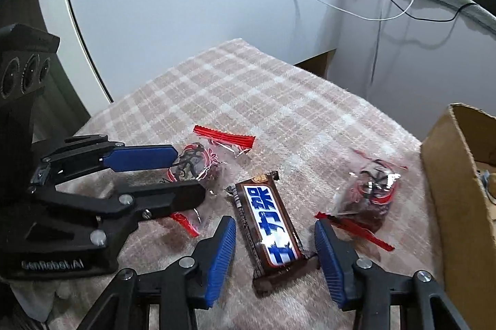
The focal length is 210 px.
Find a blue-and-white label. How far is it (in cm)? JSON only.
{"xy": [281, 251], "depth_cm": 11.0}
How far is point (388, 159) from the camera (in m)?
0.165
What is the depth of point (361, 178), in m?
0.122
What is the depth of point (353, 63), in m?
0.558
